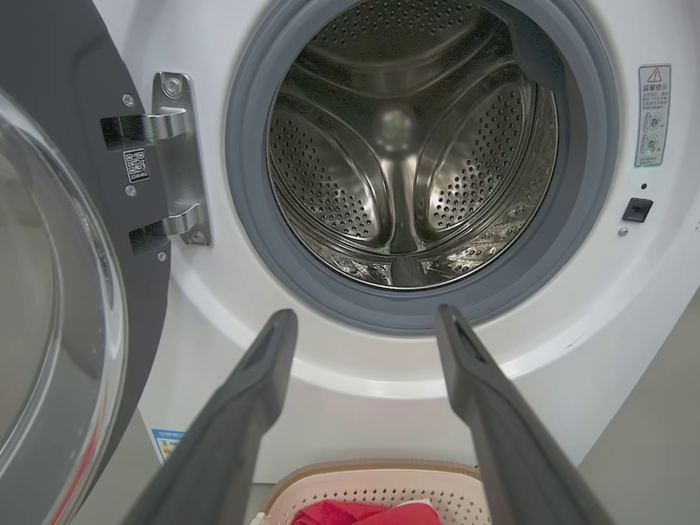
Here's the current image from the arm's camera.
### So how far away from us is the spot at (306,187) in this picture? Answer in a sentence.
It's roughly 64.8 centimeters from the lens.

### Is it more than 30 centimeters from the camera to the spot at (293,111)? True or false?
True.

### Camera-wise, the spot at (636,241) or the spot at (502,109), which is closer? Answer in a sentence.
The spot at (636,241) is closest.

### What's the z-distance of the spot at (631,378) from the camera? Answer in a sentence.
I'd say 37.9 centimeters.

